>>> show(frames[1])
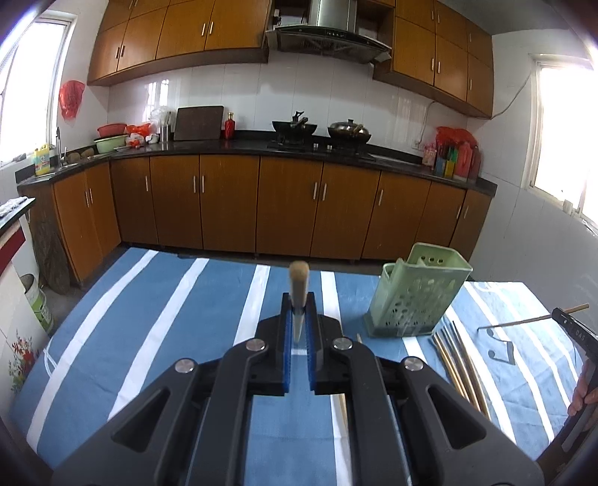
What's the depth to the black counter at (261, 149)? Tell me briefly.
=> The black counter at (261, 149) sits about 1.27 metres away.
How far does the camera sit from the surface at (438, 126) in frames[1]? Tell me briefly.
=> Somewhere near 1.70 metres.
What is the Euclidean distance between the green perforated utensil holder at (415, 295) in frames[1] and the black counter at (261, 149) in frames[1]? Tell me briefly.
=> Close to 1.23 metres.
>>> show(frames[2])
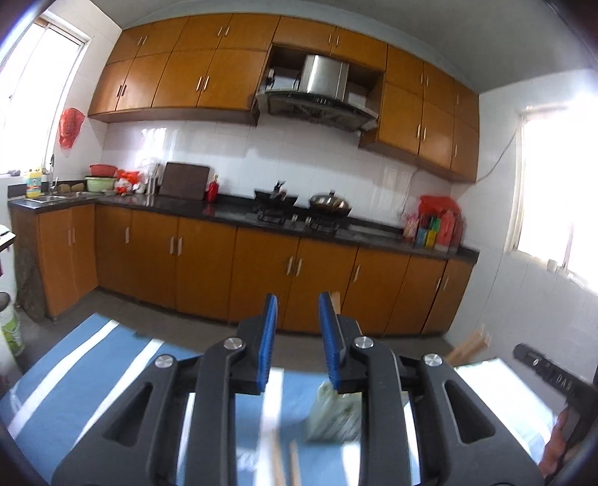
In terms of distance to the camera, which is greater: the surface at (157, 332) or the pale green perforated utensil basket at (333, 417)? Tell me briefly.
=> The surface at (157, 332) lies farther out.
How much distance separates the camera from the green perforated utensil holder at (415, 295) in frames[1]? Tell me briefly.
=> I'd estimate 0.29 metres.
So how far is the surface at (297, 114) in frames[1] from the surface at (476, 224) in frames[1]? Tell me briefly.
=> They're about 1.73 metres apart.
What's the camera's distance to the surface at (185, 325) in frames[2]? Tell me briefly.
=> The camera is 1.37 metres from the surface at (185, 325) in frames[2].
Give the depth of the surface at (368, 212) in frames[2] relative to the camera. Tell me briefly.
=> Approximately 1.97 metres.
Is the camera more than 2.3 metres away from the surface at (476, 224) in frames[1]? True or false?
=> False
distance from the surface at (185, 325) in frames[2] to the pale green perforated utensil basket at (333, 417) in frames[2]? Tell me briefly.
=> About 1.43 metres apart.
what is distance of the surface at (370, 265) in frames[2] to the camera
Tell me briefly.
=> Around 1.47 metres.
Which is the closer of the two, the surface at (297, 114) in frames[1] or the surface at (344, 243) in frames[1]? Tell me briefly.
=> The surface at (297, 114) in frames[1] is closer to the camera.
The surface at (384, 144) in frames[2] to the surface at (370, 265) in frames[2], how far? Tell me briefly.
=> Around 0.92 metres.
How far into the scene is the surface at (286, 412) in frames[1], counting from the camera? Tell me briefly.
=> Its depth is about 0.21 metres.
